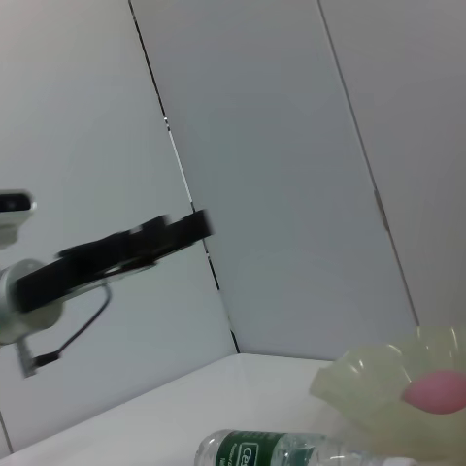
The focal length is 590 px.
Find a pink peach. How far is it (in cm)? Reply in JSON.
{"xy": [438, 389], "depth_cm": 48.7}
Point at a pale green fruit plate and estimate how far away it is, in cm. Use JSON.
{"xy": [375, 389], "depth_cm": 59.0}
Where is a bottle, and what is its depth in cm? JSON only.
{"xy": [263, 451], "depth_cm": 44.8}
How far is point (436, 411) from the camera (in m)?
0.481
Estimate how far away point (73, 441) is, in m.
0.810
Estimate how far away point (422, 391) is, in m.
0.494
